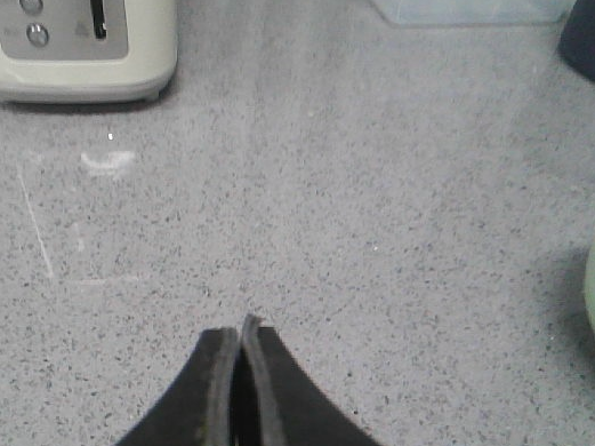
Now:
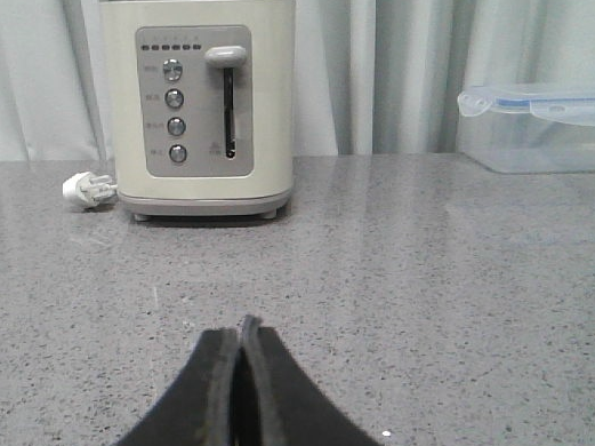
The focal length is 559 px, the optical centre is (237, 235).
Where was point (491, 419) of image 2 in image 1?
[337, 364]
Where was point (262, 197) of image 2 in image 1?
[141, 82]
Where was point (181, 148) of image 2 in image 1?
[40, 28]
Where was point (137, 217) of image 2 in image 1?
[1, 99]
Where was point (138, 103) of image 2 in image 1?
out of view
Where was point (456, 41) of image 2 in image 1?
out of view
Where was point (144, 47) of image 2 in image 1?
out of view
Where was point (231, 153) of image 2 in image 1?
[101, 34]
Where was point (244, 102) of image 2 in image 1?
out of view
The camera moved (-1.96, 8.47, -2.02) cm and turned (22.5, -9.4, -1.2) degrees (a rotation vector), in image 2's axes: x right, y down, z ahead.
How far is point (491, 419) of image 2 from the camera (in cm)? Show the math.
Match in image 1: (337, 364)
Lens distortion: small
Without the rotation = (337, 364) rotated by (-22.5, 9.4, 1.2) degrees = (462, 653)
Shift in y = 653 - 419 = 234 px
Pixels from centre = 653 - 235 = 418 px
Depth = (focal length · move down - pixels from centre · move ahead) / shift = (559 · 8.47 - 418 · (-2.02)) / 234 = (4734.73 - (-844.36)) / 234 = 5579.09 / 234 = 23.8 cm
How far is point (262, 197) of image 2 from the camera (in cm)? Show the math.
Match in image 1: (141, 82)
Lens distortion: small
Without the rotation = (141, 82) rotated by (-22.5, 9.4, 1.2) degrees = (237, 306)
Shift in y = 306 - 197 = 109 px
Pixels from centre = 306 - 235 = 71 px
Depth = (focal length · move down - pixels from centre · move ahead) / shift = (559 · 8.47 - 71 · (-2.02)) / 109 = (4734.73 - (-143.42)) / 109 = 4878.15 / 109 = 44.8 cm
